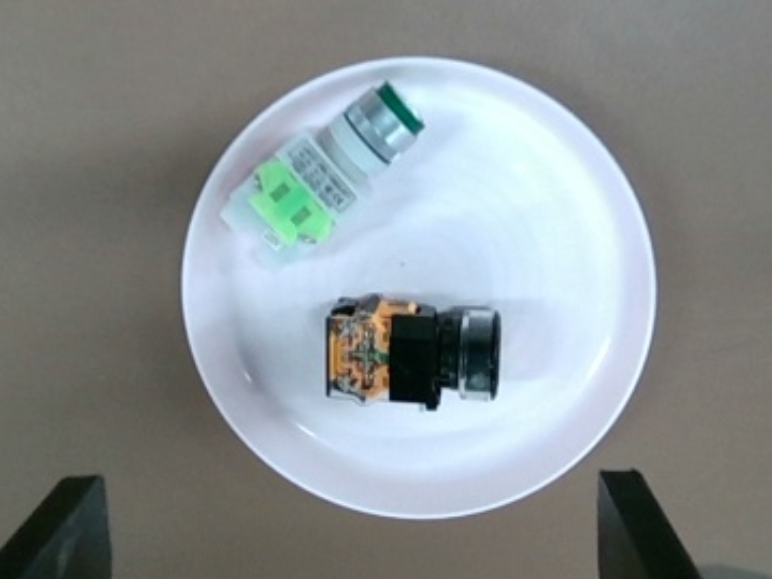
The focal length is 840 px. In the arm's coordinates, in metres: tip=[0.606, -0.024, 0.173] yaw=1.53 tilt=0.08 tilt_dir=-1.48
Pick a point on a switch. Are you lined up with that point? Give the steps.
Switch: pixel (411, 354)
Where the gripper would land: (409, 274)
Error right in the picture ≈ 0.002 m
Error up in the picture ≈ -0.024 m
Picture right, in the arm's axes = (cos(yaw), sin(yaw)) = (cos(1.53), sin(1.53)) = (0.041, 0.999)
Picture up, in the arm's axes = (-sin(yaw), cos(yaw)) = (-0.999, 0.041)
Move = error right × picture right + error up × picture up = 0.002 × (0.041, 0.999) + (-0.024) × (-0.999, 0.041) = (0.024, 0.001) m
Target = tip + move = (0.606, -0.024) + (0.024, 0.001) = (0.630, -0.023) m
Length of the move = √(0.024² + 0.001²) = 0.024 m
Lined up (within 0.02 m)? 0.024 ≥ 0.02, so no
